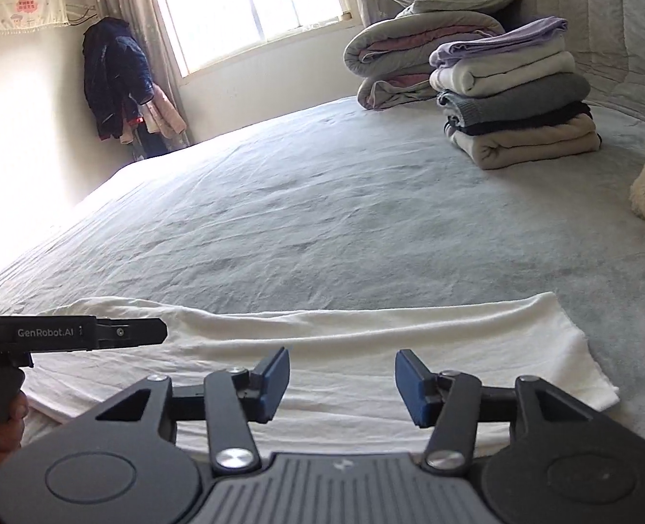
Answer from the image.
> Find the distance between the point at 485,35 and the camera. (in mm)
832
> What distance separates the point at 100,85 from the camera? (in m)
2.102
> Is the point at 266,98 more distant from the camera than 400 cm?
No
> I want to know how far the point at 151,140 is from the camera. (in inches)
101.8
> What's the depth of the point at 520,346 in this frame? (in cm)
18.2
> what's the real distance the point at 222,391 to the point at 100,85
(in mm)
2960
